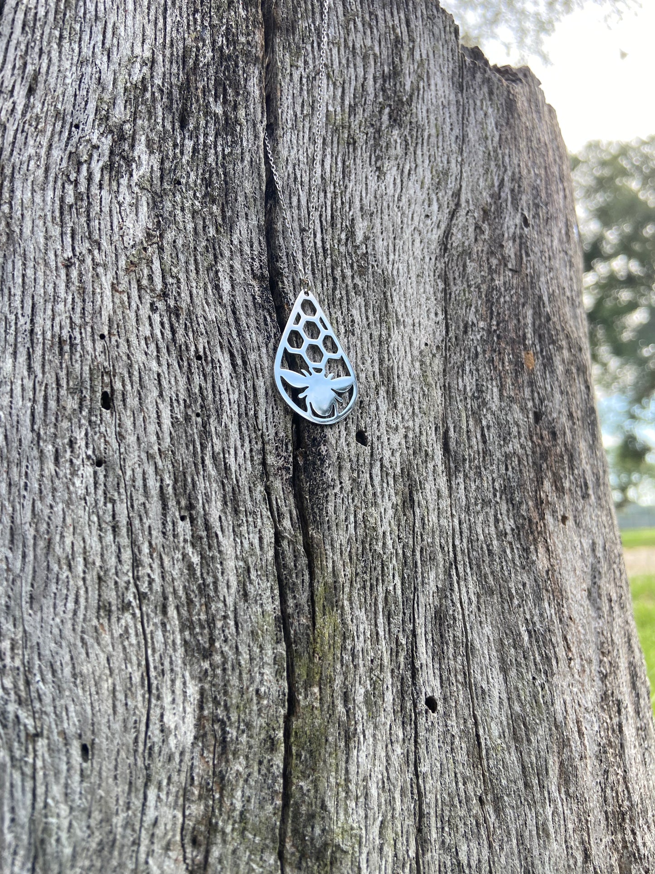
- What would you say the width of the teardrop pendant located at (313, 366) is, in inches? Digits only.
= 0.7
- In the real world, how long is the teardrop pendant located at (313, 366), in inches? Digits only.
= 1.2
